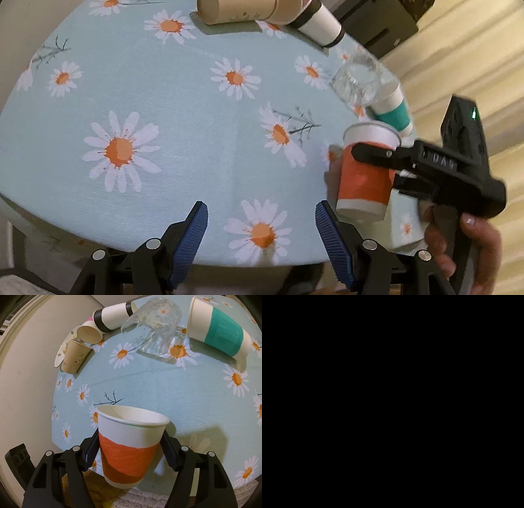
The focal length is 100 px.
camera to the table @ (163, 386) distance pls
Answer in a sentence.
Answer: That's 13.3 centimeters.
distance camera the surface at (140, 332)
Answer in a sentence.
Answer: I'd estimate 16.5 centimeters.
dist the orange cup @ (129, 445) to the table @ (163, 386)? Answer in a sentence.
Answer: The distance is about 9.5 centimeters.
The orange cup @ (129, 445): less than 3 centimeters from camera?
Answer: nope
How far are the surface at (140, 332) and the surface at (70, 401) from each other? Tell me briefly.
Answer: Somewhere around 25.1 centimeters.
